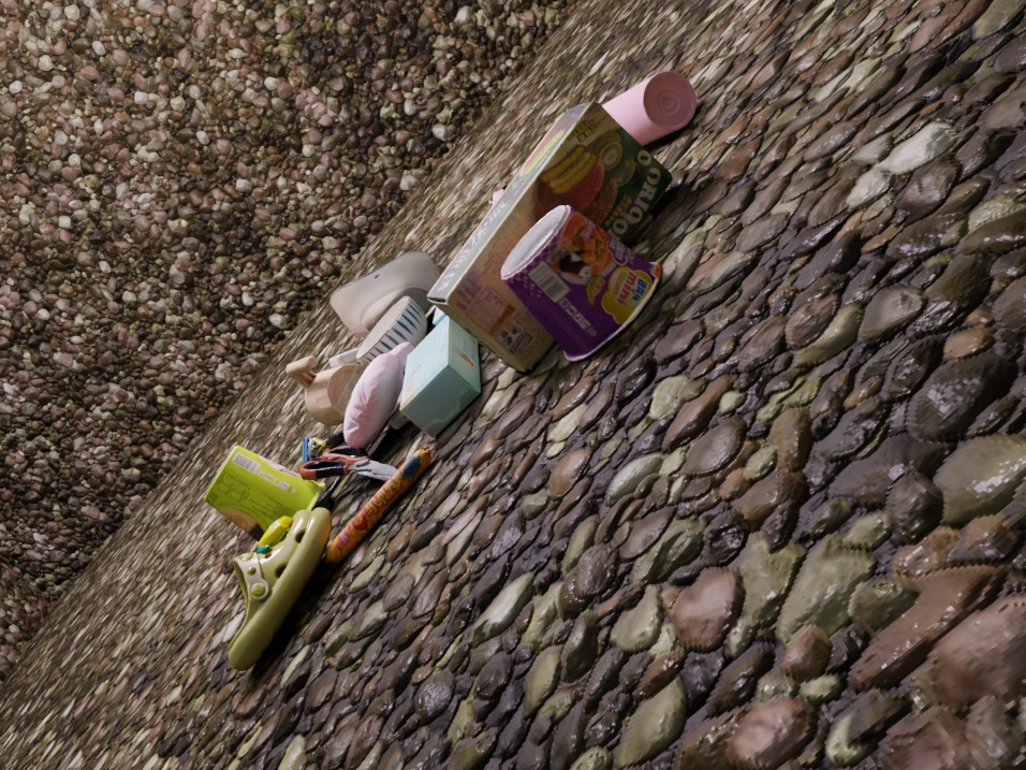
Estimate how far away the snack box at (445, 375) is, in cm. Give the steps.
Edges: (473, 337), (404, 417)
Physical span across the line of sight: about 11.7 cm
Span in the image = sqrt((473 - 404)^2 + (417 - 337)^2) = 106 px
Focal length: about 980 px
Distance = focal length * physical span / span in the image = 980 * 11.7 / 106 = 108.2 cm
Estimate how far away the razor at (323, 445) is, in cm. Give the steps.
Edges: (301, 452), (343, 437)
Physical span across the line of sight: about 6.5 cm
Span in the image = sqrt((343 - 301)^2 + (452 - 437)^2) = 45 px
Distance = focal length * physical span / span in the image = 980 * 6.5 / 45 = 141.6 cm
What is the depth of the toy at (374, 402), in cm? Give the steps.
Edges: (398, 344), (356, 448)
Physical span across the line of sight: about 13.7 cm
Span in the image = sqrt((398 - 356)^2 + (448 - 344)^2) = 112 px
Distance = focal length * physical span / span in the image = 980 * 13.7 / 112 = 119.9 cm
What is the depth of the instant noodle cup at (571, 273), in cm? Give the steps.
Edges: (532, 227), (629, 325)
Physical span across the line of sight: about 12.0 cm
Span in the image = sqrt((629 - 532)^2 + (325 - 227)^2) = 138 px
Distance = focal length * physical span / span in the image = 980 * 12.0 / 138 = 85.2 cm
